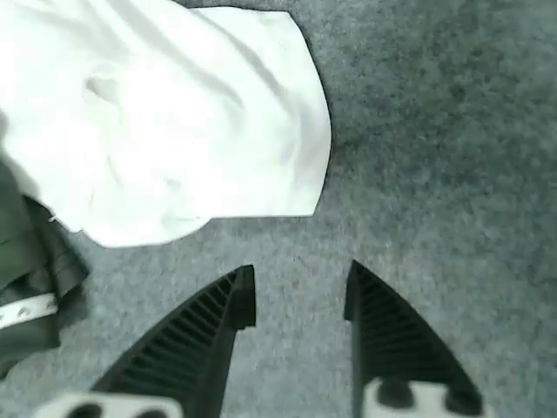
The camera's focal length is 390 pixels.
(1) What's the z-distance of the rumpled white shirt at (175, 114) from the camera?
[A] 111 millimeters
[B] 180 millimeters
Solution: [B]
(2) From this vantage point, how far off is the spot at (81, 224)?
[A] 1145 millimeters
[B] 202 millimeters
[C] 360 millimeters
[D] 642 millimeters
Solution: [B]
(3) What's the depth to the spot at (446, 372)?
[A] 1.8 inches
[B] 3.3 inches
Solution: [B]
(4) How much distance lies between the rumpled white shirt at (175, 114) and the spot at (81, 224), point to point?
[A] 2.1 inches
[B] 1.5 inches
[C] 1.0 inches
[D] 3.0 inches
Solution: [D]
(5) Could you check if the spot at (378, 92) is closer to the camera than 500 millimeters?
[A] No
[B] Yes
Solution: [B]
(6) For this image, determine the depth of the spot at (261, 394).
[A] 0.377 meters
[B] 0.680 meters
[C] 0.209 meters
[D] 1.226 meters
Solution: [C]
